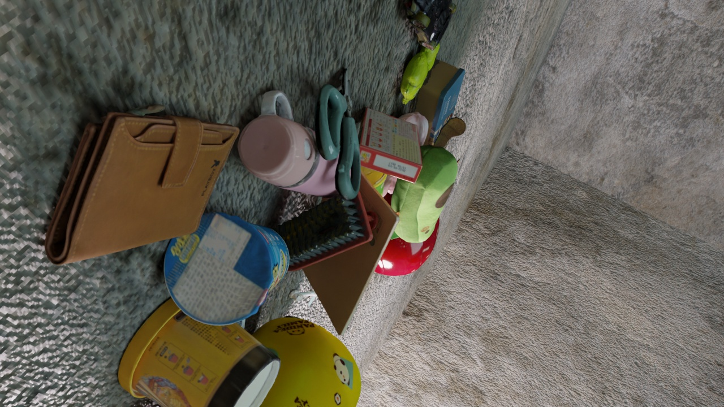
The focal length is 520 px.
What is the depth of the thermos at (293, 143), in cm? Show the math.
Edges: (261, 101), (335, 193)
Physical span across the view: about 12.3 cm
Span in the image = sqrt((335 - 261)^2 + (193 - 101)^2) = 118 px
Depth = focal length * physical span / span in the image = 520 * 12.3 / 118 = 54.2 cm
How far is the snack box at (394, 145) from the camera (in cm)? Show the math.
Edges: (359, 135), (421, 155)
Physical span across the view: about 8.2 cm
Span in the image = sqrt((421 - 359)^2 + (155 - 135)^2) = 65 px
Depth = focal length * physical span / span in the image = 520 * 8.2 / 65 = 65.6 cm
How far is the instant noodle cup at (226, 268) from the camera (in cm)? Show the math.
Edges: (163, 267), (288, 267)
Physical span across the view: about 12.0 cm
Span in the image = 288 - 163 = 125 px
Depth = focal length * physical span / span in the image = 520 * 12.0 / 125 = 49.9 cm
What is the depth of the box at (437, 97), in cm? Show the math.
Edges: (459, 67), (425, 144)
Physical span across the view: about 15.0 cm
Span in the image = sqrt((459 - 425)^2 + (144 - 67)^2) = 84 px
Depth = focal length * physical span / span in the image = 520 * 15.0 / 84 = 92.9 cm
